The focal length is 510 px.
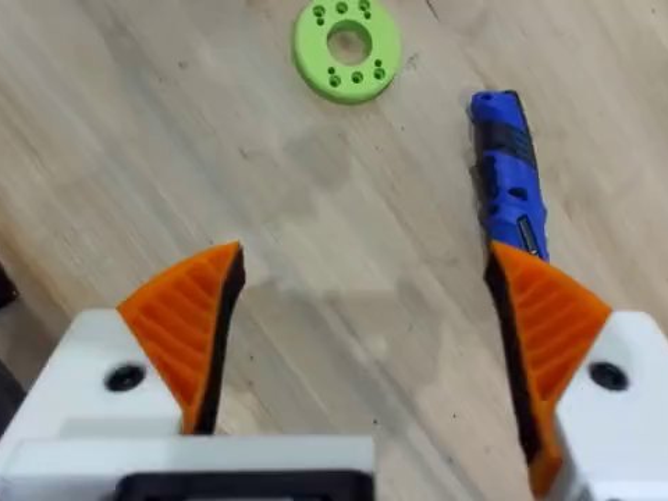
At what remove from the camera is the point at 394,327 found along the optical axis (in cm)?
42.9

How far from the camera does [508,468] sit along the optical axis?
1.448 ft

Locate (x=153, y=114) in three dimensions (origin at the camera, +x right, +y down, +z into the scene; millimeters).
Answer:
(-141, -106, 403)

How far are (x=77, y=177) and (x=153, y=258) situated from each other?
3.28 inches

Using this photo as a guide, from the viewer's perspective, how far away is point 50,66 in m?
0.393

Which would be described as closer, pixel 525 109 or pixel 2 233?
pixel 2 233

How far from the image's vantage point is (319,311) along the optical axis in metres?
0.420

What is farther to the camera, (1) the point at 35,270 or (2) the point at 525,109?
(2) the point at 525,109

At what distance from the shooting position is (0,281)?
37.9cm

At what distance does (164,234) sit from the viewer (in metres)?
0.404

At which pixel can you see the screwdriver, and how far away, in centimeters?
(507,170), 40.6 centimeters

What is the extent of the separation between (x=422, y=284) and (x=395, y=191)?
3.26 inches

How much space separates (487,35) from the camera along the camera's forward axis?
44.3 cm

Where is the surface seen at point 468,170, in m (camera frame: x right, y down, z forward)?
(0.117, -0.070, 0.439)

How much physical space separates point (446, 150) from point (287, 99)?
0.142 m

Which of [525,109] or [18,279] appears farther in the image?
[525,109]

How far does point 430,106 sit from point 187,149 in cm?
20.6

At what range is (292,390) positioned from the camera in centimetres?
41.7
